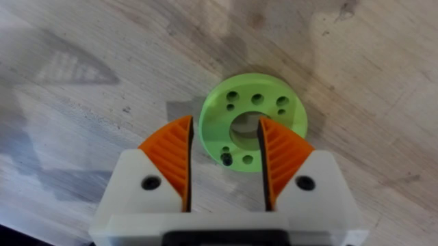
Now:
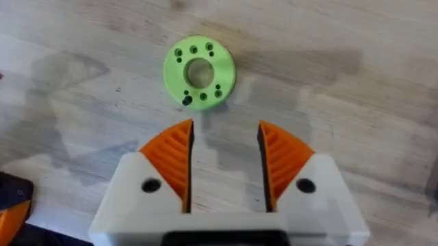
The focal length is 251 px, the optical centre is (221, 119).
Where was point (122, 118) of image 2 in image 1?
[125, 145]
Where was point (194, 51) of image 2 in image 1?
[257, 101]
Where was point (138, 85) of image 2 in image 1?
[158, 112]
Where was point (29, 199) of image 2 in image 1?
out of view
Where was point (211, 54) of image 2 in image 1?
[281, 112]
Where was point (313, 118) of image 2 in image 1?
[365, 207]
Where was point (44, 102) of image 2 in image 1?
[7, 94]
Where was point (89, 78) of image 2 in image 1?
[83, 82]
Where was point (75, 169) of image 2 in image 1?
[48, 182]
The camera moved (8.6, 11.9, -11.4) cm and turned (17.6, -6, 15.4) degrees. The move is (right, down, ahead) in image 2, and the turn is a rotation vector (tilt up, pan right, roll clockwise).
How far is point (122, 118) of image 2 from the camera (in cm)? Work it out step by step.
Match in image 1: (125, 145)
Lens distortion: small
Corrected for the turn = (125, 145) rotated by (-17.6, 6, -15.4) degrees = (168, 249)
Shift in y = 249 - 118 = 131 px
Pixels from centre = 249 - 119 = 130 px
Depth = (focal length * move down - pixels from centre * move ahead) / shift = (251 * 11.9 - 130 * (-11.4)) / 131 = (2986.9 - (-1482)) / 131 = 4468.9 / 131 = 34.1 cm
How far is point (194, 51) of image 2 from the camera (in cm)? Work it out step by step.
Match in image 1: (257, 101)
Lens distortion: small
Corrected for the turn = (257, 101) rotated by (-17.6, 6, -15.4) degrees = (289, 166)
Shift in y = 166 - 51 = 115 px
Pixels from centre = 166 - 119 = 47 px
Depth = (focal length * move down - pixels from centre * move ahead) / shift = (251 * 11.9 - 47 * (-11.4)) / 115 = (2986.9 - (-535.8)) / 115 = 3522.7 / 115 = 30.6 cm
